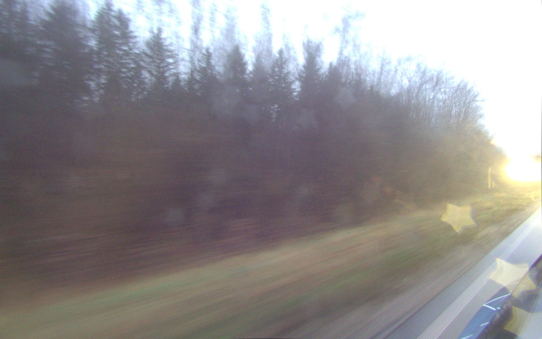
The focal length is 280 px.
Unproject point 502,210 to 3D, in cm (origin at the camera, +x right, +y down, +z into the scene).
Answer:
(811, 146, 965)

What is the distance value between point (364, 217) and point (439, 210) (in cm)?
287

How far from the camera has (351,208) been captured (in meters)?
12.7

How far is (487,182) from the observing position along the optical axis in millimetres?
21384

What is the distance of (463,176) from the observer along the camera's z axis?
20352mm

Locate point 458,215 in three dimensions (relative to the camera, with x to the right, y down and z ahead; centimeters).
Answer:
(584, 145, 857)

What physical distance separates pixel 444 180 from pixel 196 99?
1727cm

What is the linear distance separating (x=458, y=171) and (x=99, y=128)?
67.9ft

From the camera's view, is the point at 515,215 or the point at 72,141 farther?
the point at 515,215

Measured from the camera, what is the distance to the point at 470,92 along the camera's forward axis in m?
51.9

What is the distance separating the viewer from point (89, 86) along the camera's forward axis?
6.82 metres

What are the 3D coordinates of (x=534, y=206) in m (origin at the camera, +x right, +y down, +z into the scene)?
(10.74, 1.56, 11.25)

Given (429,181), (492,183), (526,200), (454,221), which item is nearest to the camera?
(454,221)

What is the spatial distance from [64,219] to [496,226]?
32.2 feet

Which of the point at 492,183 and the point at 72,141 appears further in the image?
the point at 492,183

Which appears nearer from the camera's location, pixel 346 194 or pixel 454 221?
pixel 454 221

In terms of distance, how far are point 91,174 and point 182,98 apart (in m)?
3.30

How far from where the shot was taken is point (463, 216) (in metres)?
8.08

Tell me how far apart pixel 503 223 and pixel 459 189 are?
1273cm

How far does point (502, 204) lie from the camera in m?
11.0

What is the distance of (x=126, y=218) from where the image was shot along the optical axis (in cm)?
787

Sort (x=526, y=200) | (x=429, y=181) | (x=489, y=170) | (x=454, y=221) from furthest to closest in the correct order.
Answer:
(x=489, y=170)
(x=429, y=181)
(x=526, y=200)
(x=454, y=221)

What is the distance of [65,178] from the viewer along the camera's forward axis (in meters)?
6.23
